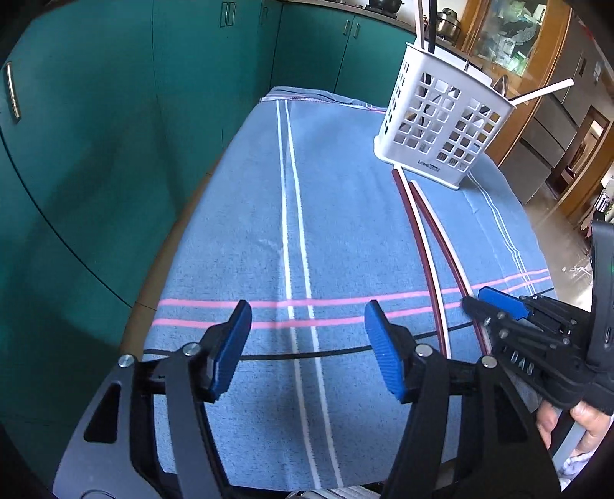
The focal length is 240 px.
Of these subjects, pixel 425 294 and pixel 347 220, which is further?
pixel 347 220

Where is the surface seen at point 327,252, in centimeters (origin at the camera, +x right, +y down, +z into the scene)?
(1.5, 0.7, 18.2)

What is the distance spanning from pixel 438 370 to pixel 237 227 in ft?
0.538

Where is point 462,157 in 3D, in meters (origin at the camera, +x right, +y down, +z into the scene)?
(0.198, -0.110, 0.239)

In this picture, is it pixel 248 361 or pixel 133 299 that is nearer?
pixel 248 361

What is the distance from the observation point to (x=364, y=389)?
0.127 m

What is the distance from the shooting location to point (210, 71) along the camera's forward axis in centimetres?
56.2

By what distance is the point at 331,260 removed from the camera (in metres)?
0.179

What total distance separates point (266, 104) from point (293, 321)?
315 millimetres

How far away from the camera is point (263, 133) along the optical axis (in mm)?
265

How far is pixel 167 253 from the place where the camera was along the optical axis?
2.062 feet

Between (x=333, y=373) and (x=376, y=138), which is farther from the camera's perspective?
(x=376, y=138)

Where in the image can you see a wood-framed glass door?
(510,42)

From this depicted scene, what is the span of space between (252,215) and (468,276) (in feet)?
0.708

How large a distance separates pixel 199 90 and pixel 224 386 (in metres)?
0.770

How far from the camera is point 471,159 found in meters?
0.237

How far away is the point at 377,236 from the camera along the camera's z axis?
0.203 metres

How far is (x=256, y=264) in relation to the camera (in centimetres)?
16.6
